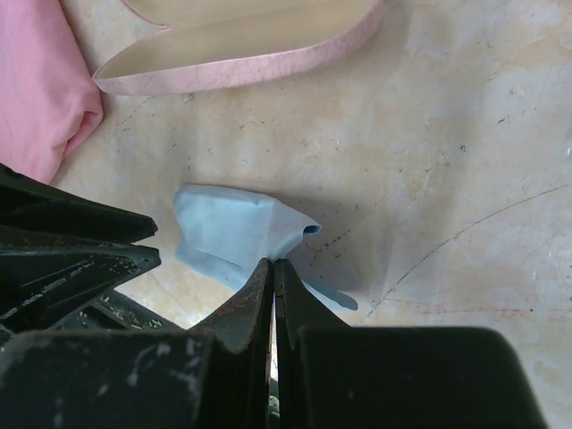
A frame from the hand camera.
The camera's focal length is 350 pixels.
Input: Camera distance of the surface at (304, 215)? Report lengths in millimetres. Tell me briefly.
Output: The z-distance from the camera to the surface at (304, 215) is 160 millimetres.
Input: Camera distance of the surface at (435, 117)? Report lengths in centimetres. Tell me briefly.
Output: The surface at (435, 117) is at a depth of 15.1 centimetres.
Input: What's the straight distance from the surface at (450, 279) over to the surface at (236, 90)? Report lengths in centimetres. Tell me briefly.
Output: A string stretched from the surface at (450, 279) to the surface at (236, 90) would measure 15.2 centimetres.
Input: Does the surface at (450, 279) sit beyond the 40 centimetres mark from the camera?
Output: Nope
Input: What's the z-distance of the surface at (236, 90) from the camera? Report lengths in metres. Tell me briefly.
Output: The range from the camera to the surface at (236, 90) is 0.203 metres.
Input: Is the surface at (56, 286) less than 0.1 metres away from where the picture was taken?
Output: Nope
